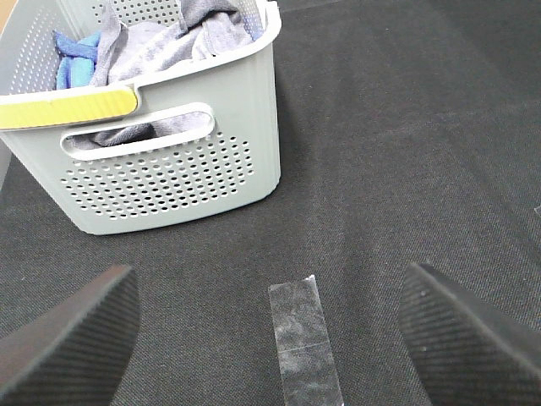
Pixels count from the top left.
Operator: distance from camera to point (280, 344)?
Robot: 354 mm
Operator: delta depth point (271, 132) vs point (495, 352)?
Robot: 316 mm
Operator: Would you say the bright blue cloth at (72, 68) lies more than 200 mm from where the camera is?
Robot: yes
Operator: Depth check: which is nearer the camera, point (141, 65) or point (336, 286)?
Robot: point (336, 286)
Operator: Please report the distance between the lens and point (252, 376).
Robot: 340 mm
